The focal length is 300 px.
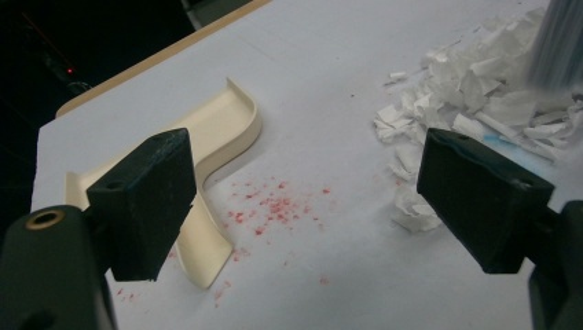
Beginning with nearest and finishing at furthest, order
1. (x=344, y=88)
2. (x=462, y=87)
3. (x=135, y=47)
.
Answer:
(x=462, y=87)
(x=344, y=88)
(x=135, y=47)

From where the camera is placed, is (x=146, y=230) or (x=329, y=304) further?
(x=329, y=304)

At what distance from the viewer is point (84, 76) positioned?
5.566 ft

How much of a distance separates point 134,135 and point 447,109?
0.293 metres

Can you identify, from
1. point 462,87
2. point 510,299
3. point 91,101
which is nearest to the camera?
point 510,299

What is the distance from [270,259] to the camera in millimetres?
179

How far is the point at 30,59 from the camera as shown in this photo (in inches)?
57.81

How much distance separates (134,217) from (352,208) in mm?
138

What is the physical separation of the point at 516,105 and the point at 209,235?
219 mm

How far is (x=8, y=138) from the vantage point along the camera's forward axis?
118.6cm

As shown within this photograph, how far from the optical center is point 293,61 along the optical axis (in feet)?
1.039

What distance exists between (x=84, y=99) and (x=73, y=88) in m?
1.507

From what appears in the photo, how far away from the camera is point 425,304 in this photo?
14.1 centimetres

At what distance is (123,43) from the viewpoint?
1608 mm

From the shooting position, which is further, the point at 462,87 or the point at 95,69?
the point at 95,69

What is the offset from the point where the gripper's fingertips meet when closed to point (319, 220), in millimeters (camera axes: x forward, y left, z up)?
(79, -13, -39)

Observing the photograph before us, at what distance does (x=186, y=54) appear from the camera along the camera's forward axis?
0.407 metres

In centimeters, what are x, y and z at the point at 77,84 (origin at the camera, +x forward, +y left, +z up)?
(163.9, 118.5, 44.7)

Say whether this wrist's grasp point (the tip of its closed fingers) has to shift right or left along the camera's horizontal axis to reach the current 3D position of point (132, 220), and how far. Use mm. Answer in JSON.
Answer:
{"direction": "left", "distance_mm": 42}

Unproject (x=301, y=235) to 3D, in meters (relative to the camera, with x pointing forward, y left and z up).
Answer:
(0.183, -0.006, -0.043)

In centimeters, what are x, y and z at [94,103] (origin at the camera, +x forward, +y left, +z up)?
(38.8, 25.9, 8.0)

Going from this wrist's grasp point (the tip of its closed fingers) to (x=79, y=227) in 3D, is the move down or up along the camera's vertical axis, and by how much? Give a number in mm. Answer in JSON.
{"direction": "down", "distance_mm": 18}

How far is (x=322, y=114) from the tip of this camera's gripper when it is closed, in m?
0.147

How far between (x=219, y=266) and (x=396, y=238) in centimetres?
10.6

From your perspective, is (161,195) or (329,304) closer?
(161,195)

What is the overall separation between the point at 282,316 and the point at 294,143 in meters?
0.125

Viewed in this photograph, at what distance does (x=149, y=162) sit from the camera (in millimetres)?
79
